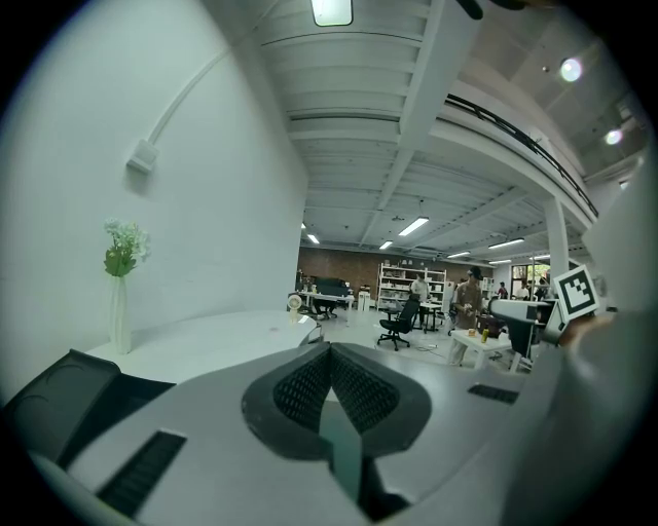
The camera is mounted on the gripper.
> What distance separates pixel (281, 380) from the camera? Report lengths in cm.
approx. 6 cm
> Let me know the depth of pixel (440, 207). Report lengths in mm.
approx. 2824 mm
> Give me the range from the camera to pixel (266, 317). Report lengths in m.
approx. 0.82 m
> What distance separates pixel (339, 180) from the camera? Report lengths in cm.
approx. 255 cm
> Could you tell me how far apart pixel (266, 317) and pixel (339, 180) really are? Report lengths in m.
approx. 2.58 m
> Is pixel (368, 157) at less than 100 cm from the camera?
nope
